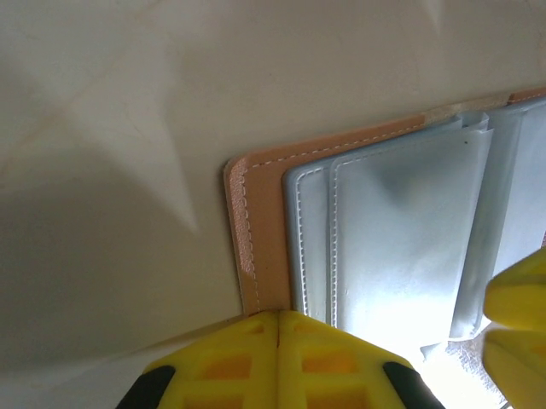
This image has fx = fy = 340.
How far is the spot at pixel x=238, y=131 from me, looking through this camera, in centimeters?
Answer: Around 7.2cm.
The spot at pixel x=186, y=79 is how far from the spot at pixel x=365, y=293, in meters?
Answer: Around 0.080m.
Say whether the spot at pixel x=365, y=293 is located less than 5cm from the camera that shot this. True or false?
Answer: False.
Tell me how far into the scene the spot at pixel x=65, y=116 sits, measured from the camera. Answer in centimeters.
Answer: Around 5.6cm.
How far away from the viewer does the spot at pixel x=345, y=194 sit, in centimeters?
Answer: Around 8.8cm.
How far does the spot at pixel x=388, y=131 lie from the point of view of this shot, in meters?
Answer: Around 0.091m.
